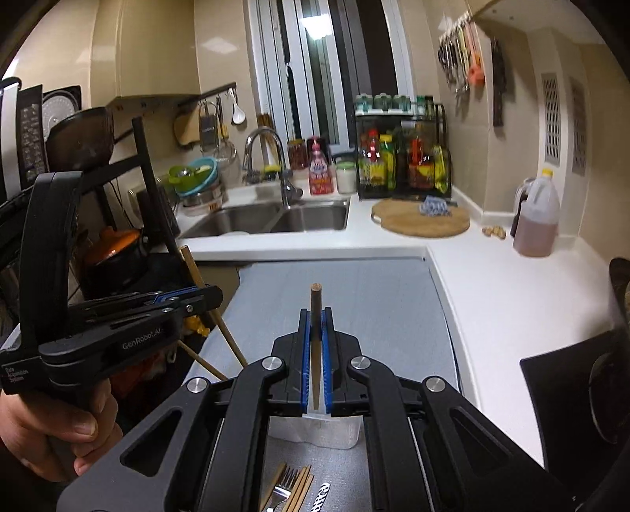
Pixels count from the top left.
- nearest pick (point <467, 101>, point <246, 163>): Point <467, 101>.
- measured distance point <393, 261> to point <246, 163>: 62.5 centimeters.
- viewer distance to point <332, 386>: 7.2 centimeters.
